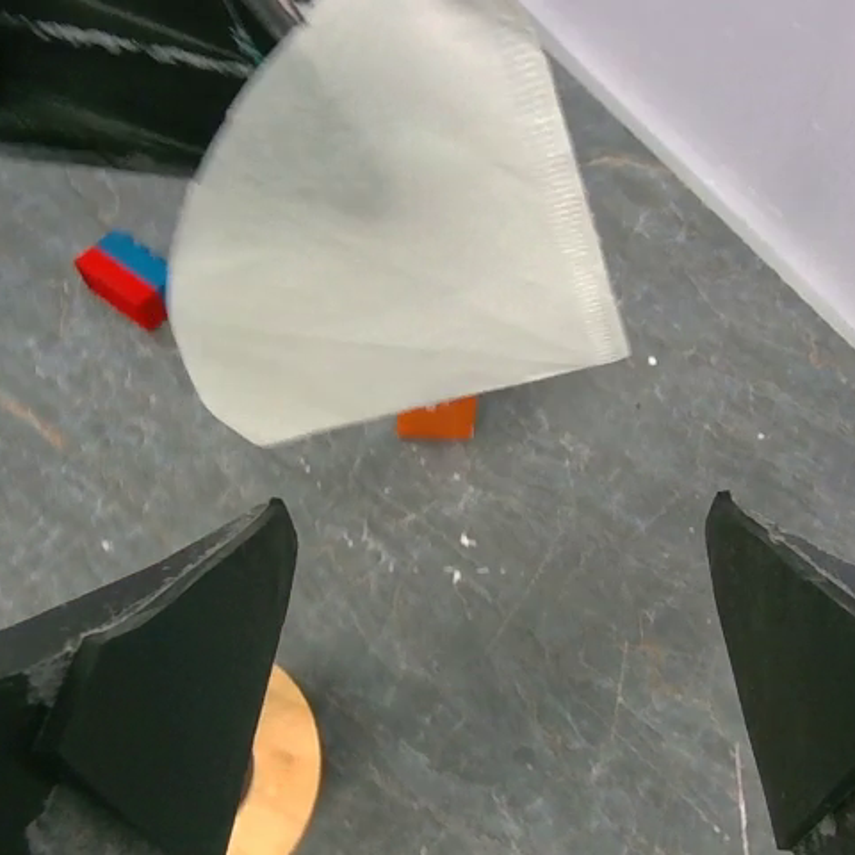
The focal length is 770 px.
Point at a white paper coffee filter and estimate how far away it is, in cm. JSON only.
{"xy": [392, 284], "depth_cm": 17.2}
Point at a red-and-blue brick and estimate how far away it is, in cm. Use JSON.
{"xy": [125, 275], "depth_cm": 53.7}
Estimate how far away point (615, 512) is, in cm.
53.0
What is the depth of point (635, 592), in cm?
50.6
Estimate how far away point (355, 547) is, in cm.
49.9
